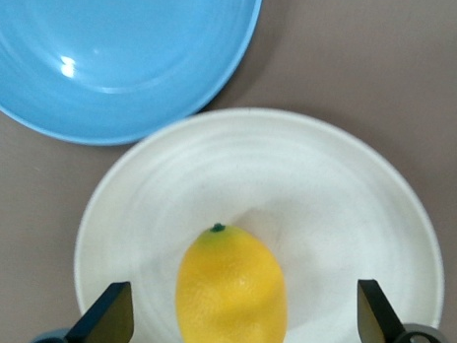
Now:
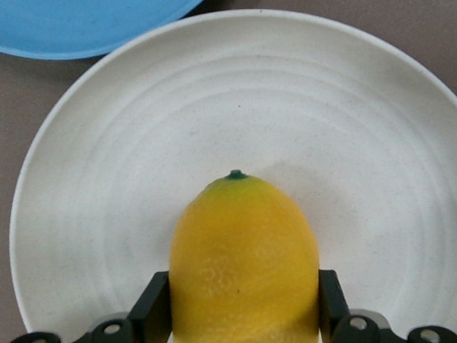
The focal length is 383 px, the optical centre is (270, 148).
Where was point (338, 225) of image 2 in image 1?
[313, 251]
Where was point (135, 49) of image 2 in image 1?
[159, 138]
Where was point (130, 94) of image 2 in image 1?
[156, 163]
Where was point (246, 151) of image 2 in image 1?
[243, 198]
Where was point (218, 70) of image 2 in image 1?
[219, 143]
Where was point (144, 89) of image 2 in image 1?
[165, 159]
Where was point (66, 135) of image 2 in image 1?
[111, 197]
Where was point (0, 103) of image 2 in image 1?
[53, 162]
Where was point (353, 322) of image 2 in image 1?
on the gripper
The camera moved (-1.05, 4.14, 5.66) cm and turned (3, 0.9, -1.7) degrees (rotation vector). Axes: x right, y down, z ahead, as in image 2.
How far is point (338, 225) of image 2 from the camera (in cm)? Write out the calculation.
Match in image 1: (313, 251)
Lens distortion: small
With the camera's turn undone = (313, 251) rotated by (-3, -0.9, 1.7) degrees = (304, 274)
Shift in y = 274 - 225 = 49 px
Pixels from centre = 274 - 148 = 126 px
Depth = (focal length * move down - pixels from centre * move ahead) / shift = (383 * 4.14 - 126 * 5.66) / 49 = (1585.62 - 713.16) / 49 = 872.46 / 49 = 17.8 cm
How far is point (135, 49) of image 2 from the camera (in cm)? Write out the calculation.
Match in image 1: (159, 138)
Lens distortion: small
With the camera's turn undone = (159, 138) rotated by (-3, -0.9, 1.7) degrees = (153, 155)
Shift in y = 155 - 49 = 106 px
Pixels from centre = 155 - 148 = 7 px
Depth = (focal length * move down - pixels from centre * move ahead) / shift = (383 * 4.14 - 7 * 5.66) / 106 = (1585.62 - 39.62) / 106 = 1546 / 106 = 14.6 cm
